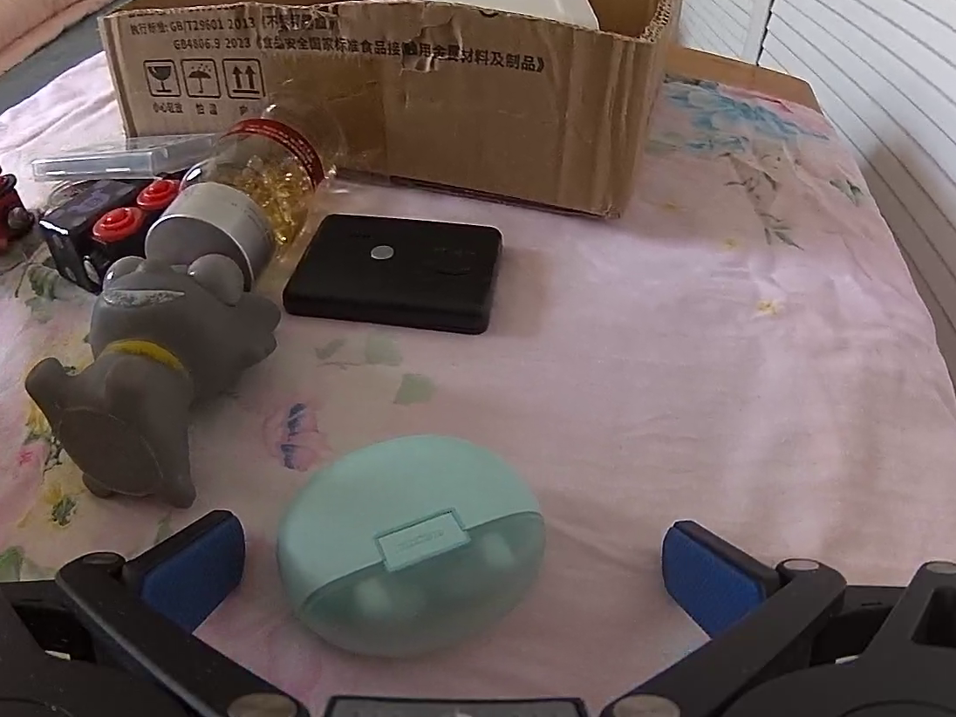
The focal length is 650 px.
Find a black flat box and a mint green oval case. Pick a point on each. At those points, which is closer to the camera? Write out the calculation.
Black flat box: pixel (399, 273), depth ≈ 21.2 cm
Mint green oval case: pixel (412, 542), depth ≈ 12.8 cm
Comparison: 12.8 < 21.2
Closer: mint green oval case
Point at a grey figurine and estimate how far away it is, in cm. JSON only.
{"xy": [153, 378], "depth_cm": 14.4}
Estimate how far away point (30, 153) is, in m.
0.30
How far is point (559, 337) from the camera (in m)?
0.20
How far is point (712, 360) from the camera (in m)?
0.20
